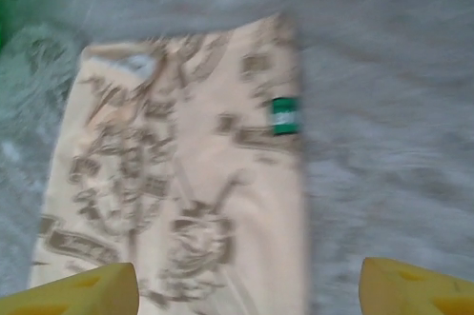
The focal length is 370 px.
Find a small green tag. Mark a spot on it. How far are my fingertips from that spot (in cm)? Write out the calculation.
Where the fingertips would meet: at (248, 278), depth ≈ 9.3 cm
Small green tag: at (286, 114), depth ≈ 33.1 cm
Forward = object depth - fingertip depth = 33.1 - 9.3 = 23.8 cm
Right of the fingertips ≈ 3.6 cm
Down from the fingertips ≈ -5.6 cm
Total distance = √(forward² + right² + down²) = √(23.8² + 3.6² + (-5.6)²) = 24.7 cm
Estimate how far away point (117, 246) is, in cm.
32.7
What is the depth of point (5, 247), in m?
0.350
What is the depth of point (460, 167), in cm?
29.0
